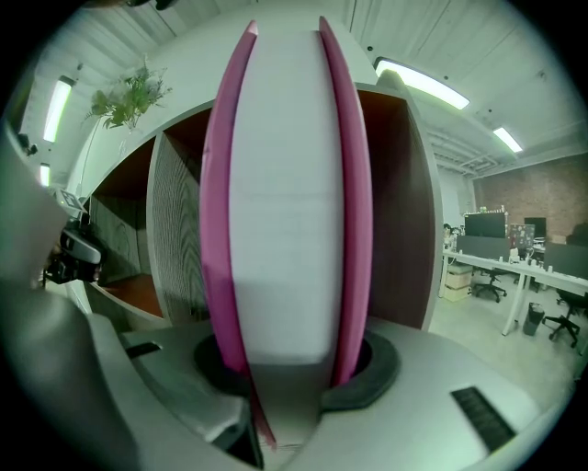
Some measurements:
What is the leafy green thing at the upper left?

A plant

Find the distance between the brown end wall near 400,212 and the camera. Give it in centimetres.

12.5

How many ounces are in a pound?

16 ounces

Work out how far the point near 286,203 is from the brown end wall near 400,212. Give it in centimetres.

14.1

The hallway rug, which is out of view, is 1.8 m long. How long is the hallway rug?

The hallway rug is 1.8 m long.

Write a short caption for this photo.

Pink gripper fingers facing a wooden cabinet

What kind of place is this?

An office

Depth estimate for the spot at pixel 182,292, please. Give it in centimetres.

12.6

